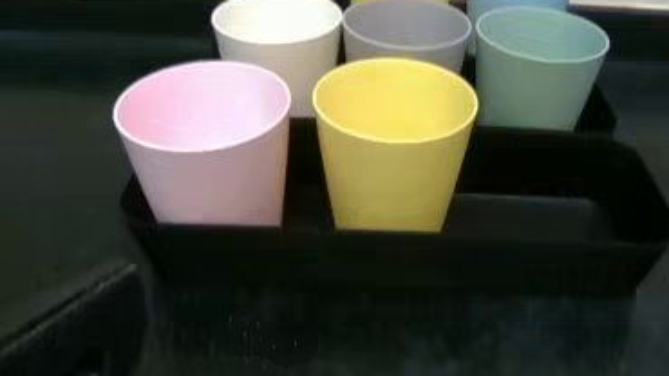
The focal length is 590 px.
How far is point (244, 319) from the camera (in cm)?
28.4
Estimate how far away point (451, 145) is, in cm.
26.0
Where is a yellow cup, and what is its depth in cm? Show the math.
Location: (395, 105)
Edges: (395, 58), (395, 228)
Size in the image = 228 - 58 = 170 px
True size ~ 8.7 cm
Depth = focal length * true size / size in the image = 590 * 8.7 / 170 = 30.2 cm
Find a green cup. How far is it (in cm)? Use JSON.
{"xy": [568, 42], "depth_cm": 38.4}
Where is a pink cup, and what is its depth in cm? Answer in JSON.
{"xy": [201, 114], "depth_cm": 30.0}
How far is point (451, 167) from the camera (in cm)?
27.2
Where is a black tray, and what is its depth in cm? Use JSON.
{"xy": [559, 223], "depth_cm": 34.1}
